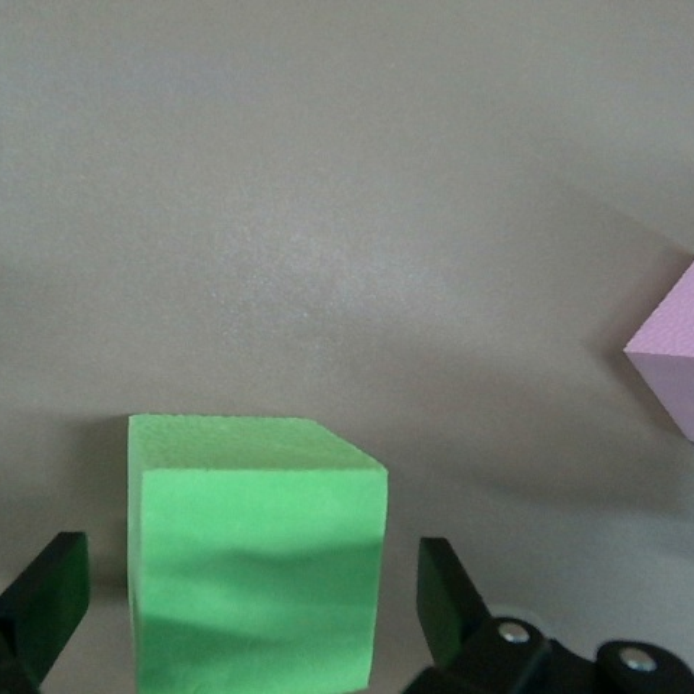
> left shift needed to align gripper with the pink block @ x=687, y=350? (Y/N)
N
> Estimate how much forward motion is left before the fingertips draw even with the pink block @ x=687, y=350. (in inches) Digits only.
2.1
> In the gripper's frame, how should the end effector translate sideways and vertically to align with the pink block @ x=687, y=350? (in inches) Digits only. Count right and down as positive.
(6.4, -2.3)
